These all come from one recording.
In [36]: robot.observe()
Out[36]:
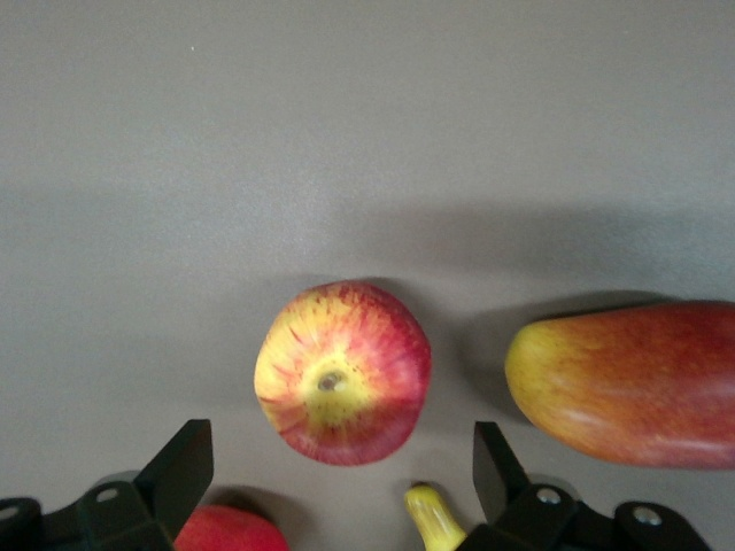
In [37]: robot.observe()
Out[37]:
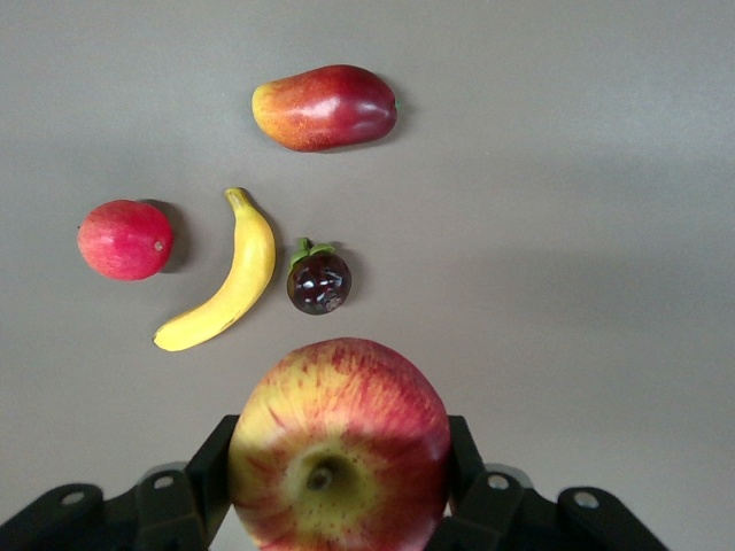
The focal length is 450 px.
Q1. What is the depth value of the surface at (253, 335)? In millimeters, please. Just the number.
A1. 483

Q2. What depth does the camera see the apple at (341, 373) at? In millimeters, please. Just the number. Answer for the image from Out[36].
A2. 166

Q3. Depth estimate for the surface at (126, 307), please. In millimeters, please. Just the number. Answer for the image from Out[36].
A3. 237

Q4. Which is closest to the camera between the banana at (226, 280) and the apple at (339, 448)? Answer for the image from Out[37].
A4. apple

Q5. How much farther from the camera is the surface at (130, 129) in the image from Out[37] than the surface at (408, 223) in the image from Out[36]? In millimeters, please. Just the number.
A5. 213

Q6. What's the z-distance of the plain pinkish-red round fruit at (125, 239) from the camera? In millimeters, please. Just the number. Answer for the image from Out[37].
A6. 394

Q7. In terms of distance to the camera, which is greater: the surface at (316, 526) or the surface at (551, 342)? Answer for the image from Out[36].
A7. surface at (316, 526)

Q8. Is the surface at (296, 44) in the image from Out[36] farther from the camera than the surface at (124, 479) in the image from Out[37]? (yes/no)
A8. no

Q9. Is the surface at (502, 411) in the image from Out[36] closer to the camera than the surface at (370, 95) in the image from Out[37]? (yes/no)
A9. yes

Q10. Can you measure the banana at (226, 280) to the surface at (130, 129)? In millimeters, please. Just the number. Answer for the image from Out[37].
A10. 174

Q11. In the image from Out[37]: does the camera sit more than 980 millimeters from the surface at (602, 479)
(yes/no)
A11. no

